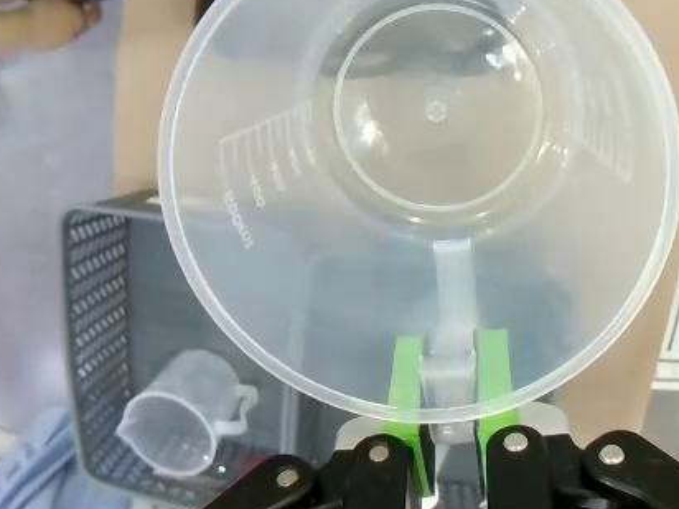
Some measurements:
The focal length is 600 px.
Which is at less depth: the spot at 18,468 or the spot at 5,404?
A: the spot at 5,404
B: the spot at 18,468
B

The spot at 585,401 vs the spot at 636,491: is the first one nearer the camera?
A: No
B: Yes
A

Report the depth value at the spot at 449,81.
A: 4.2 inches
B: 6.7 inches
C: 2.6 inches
B

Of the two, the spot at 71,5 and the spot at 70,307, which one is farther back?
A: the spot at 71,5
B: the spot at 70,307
A

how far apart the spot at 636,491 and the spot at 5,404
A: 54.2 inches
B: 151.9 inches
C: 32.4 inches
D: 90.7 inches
D

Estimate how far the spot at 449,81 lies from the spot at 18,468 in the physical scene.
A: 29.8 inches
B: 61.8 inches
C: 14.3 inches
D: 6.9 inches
B

